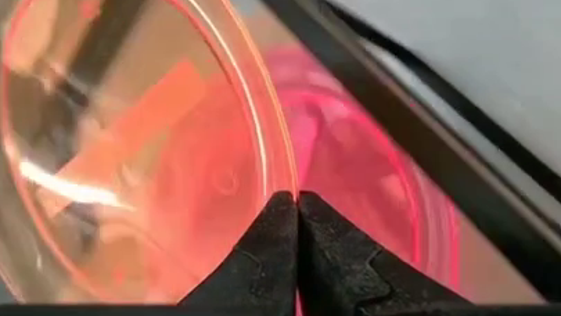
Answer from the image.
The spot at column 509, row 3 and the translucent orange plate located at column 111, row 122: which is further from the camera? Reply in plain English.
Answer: The spot at column 509, row 3 is farther.
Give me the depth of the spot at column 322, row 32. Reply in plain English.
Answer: Close to 156 mm.
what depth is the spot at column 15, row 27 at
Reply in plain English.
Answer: Close to 167 mm.
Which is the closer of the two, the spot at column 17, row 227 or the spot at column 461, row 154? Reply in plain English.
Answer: The spot at column 461, row 154 is nearer.
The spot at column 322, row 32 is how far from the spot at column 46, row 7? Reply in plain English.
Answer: About 103 mm.
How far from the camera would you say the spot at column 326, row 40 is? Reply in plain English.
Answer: About 155 mm.
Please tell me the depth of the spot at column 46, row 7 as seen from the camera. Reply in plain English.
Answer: 161 mm or so.
